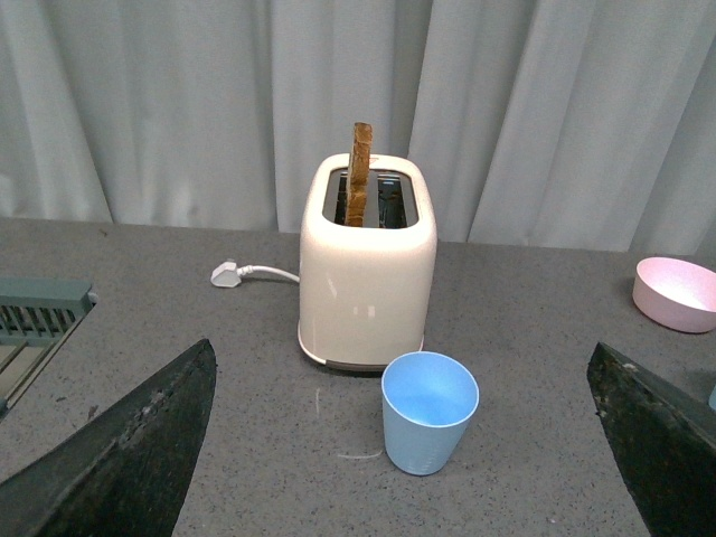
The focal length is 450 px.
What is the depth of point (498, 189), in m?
0.649
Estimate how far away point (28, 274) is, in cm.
59.7
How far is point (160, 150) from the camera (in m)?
0.658
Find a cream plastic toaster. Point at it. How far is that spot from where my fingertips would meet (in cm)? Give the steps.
Where the fingertips would meet: at (396, 369), depth ≈ 10.2 cm
Cream plastic toaster: at (367, 269), depth ≈ 39.3 cm
Ahead = object depth - fingertip depth = 39.3 - 10.2 = 29.1 cm
Right of the fingertips ≈ 0.0 cm
Down from the fingertips ≈ -2.7 cm
Total distance = sqrt(ahead^2 + right^2 + down^2) = sqrt(29.1^2 + 0.0^2 + (-2.7)^2) = 29.2 cm
